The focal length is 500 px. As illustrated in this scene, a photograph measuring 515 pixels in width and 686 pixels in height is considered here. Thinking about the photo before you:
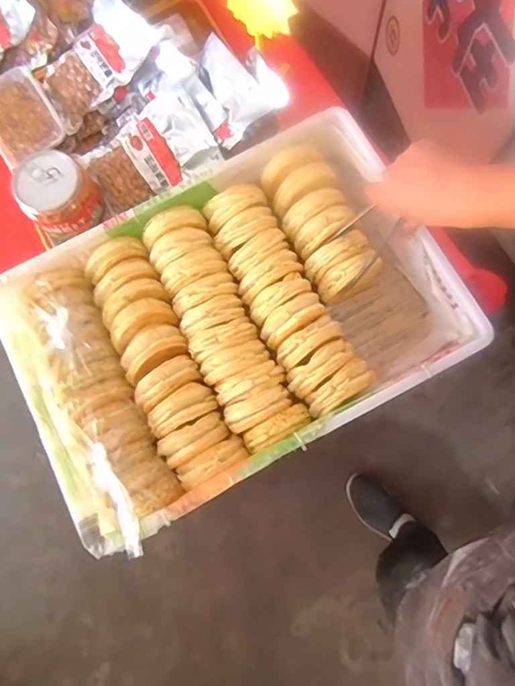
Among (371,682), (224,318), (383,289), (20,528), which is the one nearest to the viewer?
(224,318)

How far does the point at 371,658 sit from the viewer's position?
1447 mm

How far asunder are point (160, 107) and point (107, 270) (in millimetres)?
278

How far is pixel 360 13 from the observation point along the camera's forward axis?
1193mm

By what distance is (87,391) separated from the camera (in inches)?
27.81

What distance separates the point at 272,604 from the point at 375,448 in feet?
1.735

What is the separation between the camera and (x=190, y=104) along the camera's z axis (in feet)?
2.538

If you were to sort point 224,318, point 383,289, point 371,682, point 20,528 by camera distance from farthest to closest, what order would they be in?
point 20,528 → point 371,682 → point 383,289 → point 224,318

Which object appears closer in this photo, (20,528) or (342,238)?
(342,238)

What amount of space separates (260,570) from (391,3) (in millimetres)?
1508

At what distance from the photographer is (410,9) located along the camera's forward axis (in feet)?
3.431

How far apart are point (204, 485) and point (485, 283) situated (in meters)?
0.617

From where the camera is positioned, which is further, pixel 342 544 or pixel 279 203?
pixel 342 544

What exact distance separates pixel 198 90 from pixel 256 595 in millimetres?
1335

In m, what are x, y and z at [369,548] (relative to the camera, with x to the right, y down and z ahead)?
(0.330, 0.596, 1.525)

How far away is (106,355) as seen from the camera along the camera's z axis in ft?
2.408

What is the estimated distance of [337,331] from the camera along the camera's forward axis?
2.377 ft

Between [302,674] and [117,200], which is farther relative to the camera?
[302,674]

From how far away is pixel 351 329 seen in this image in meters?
0.795

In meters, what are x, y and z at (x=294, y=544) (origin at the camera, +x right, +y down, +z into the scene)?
(0.107, 0.576, 1.508)

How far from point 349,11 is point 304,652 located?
1.715 m

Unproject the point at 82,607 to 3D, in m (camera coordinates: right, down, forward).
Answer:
(-0.508, 0.761, 1.527)

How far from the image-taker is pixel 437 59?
3.219 feet
